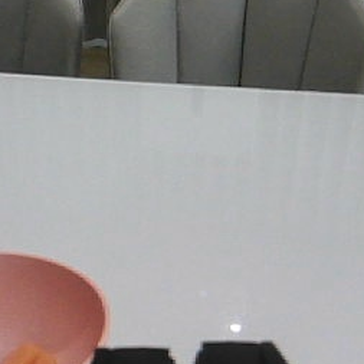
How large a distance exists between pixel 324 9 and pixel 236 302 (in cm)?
92.6

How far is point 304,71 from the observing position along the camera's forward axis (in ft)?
4.299

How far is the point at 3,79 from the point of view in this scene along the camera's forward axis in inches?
35.53

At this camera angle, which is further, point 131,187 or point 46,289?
point 131,187

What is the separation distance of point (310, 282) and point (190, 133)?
30.1 centimetres

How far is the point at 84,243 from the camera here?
0.528m

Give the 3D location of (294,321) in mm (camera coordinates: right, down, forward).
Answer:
(71, 88, 448)

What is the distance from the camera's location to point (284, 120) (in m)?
0.804

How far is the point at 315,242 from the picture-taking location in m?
0.547

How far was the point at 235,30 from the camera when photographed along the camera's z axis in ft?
4.424

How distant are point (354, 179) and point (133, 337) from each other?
0.318 meters

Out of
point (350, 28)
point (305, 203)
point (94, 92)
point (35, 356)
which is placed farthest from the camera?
point (350, 28)

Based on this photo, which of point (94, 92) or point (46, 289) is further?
point (94, 92)

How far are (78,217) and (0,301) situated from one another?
0.176 meters

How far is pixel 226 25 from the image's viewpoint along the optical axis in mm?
1343

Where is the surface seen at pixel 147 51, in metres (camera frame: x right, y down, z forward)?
(-0.063, -0.237, 1.290)

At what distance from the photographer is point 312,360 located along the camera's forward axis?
413 mm

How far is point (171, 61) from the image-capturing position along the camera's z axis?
132.6cm

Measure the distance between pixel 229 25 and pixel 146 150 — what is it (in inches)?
27.58

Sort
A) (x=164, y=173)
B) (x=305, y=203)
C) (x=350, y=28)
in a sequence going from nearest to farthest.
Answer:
1. (x=305, y=203)
2. (x=164, y=173)
3. (x=350, y=28)

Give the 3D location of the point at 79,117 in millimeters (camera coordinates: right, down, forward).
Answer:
(-114, -72, 788)

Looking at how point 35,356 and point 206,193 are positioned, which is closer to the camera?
point 35,356

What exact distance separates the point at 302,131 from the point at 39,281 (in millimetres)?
449
